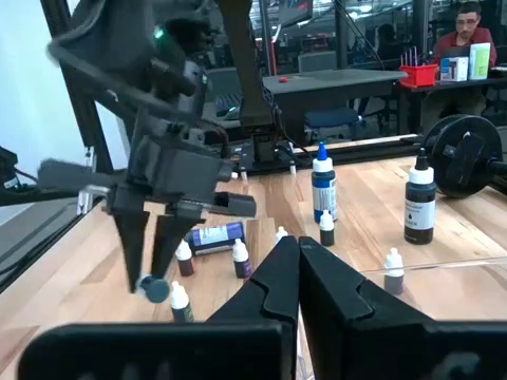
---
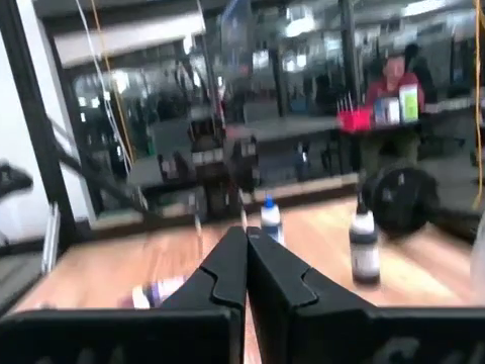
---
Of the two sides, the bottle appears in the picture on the right.
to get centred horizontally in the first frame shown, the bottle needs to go left.
